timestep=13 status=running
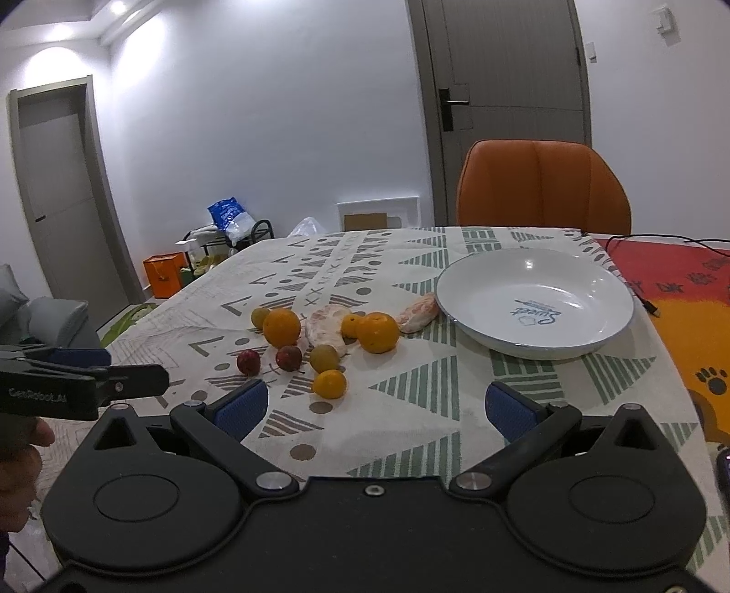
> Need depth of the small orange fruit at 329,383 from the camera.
26.8 cm
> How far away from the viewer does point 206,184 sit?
200.1 cm
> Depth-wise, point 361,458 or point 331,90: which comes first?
point 361,458
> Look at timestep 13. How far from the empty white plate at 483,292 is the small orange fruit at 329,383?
20.7 cm
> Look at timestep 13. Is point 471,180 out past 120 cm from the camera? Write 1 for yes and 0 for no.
0
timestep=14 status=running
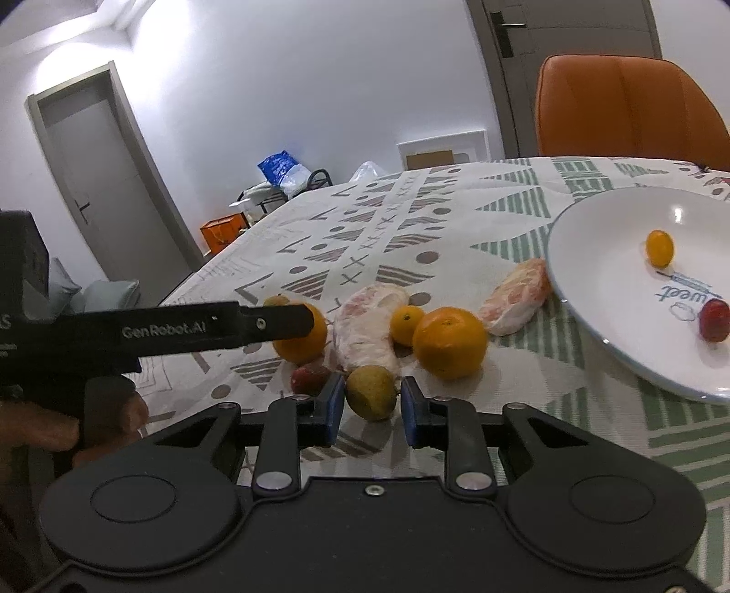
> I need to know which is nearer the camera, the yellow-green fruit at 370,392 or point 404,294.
the yellow-green fruit at 370,392
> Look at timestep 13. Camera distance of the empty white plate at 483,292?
37.5 cm
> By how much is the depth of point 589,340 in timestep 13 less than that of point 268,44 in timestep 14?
117.3 cm
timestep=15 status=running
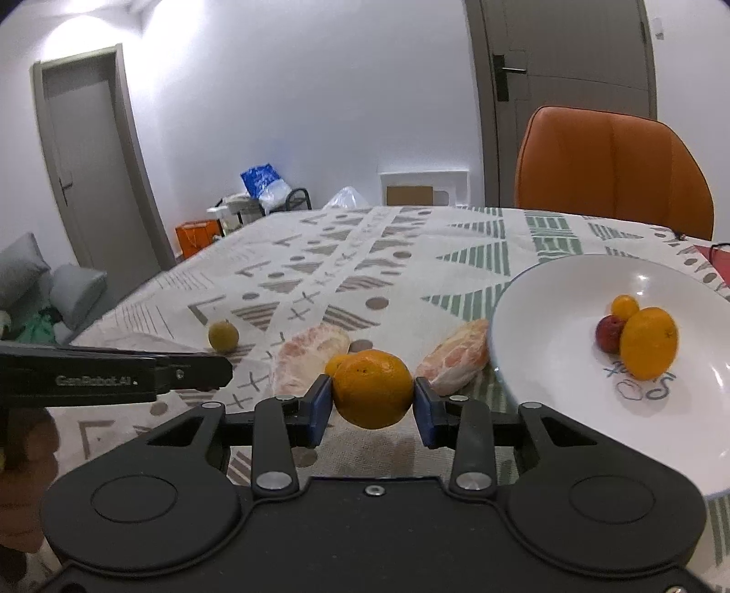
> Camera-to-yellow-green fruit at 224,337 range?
25.0 cm
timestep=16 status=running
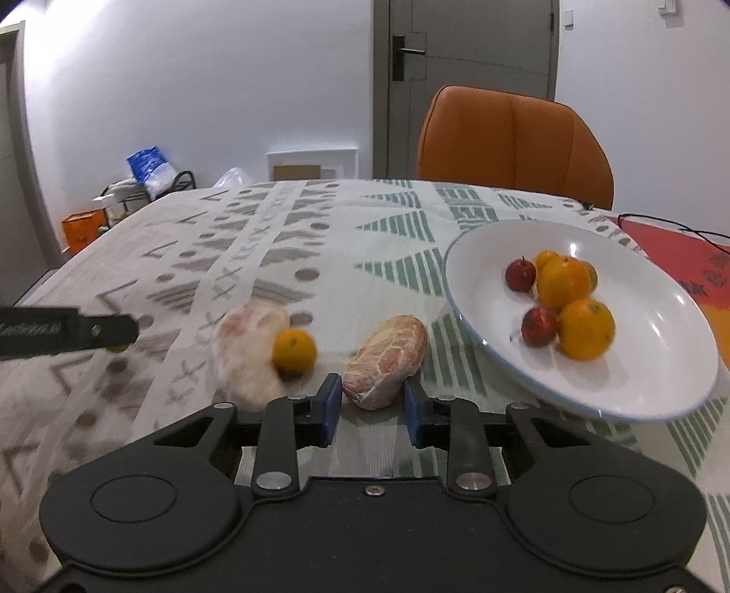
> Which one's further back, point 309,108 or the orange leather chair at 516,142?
point 309,108
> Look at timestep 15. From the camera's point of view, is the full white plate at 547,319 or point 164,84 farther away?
point 164,84
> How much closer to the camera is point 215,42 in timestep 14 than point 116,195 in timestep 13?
56.8 cm
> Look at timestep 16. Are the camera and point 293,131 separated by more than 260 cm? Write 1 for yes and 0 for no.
0
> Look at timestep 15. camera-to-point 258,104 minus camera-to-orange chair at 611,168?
114.7 cm
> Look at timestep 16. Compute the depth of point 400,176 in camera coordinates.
161.2 cm
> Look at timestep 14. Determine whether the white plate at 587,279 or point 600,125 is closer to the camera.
the white plate at 587,279
